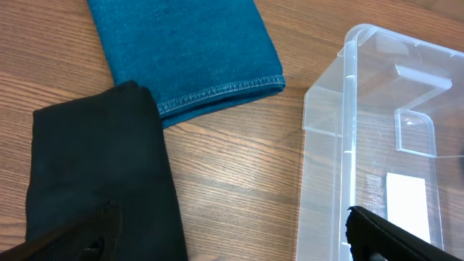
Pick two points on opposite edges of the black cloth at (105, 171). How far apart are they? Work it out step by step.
Physical size ≈ 14.4 cm
Edge pixels: (31, 171), (170, 171)
Size in pixels = 170 − 31 = 139 px
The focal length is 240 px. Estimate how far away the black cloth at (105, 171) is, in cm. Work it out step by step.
Depth = focal length × physical size / size in pixels = 240 × 14.4 / 139 = 24.9 cm
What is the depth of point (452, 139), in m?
0.415
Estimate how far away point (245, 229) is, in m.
0.309
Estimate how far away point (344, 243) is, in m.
0.198
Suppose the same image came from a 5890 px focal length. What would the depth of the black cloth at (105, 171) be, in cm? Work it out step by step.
Depth = focal length × physical size / size in pixels = 5890 × 14.4 / 139 = 610.2 cm
